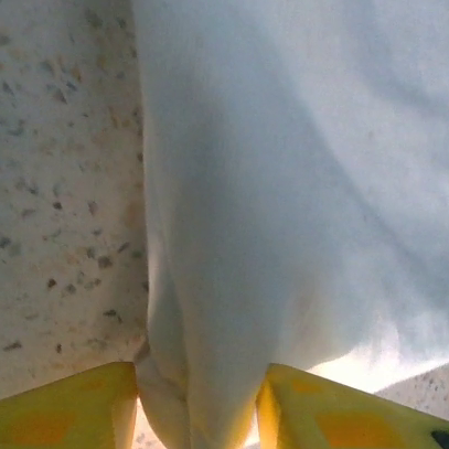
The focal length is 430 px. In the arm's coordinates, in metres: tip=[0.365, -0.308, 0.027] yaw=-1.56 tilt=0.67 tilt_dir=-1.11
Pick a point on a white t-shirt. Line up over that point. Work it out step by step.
White t-shirt: at (322, 163)
Spot straight below the gripper: (195, 386)
Error right in the image ≈ 0.047 m
Error up in the image ≈ 0.047 m
Image right, in the arm's axes = (cos(yaw), sin(yaw)) = (cos(-1.56), sin(-1.56)) = (0.011, -1.000)
Image up, in the arm's axes = (-sin(yaw), cos(yaw)) = (1.000, 0.011)
Move = error right × image right + error up × image up = 0.047 × (0.011, -1.000) + 0.047 × (1.000, 0.011) = (0.048, -0.046) m
Goal = tip + move = (0.365, -0.308) + (0.048, -0.046) = (0.413, -0.354) m
Length of the move = √(0.048² + (-0.046)²) = 0.066 m
Lined up before moving (within 0.02 m)? 0.066 ≥ 0.02, so no
